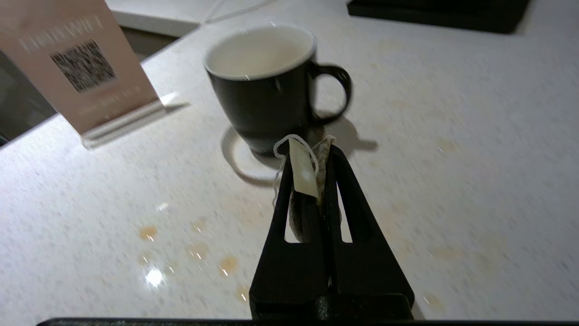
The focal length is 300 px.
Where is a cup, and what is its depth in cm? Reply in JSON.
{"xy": [267, 86], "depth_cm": 21.2}
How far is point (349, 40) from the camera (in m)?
0.411
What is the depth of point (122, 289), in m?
0.215
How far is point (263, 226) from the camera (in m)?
0.235
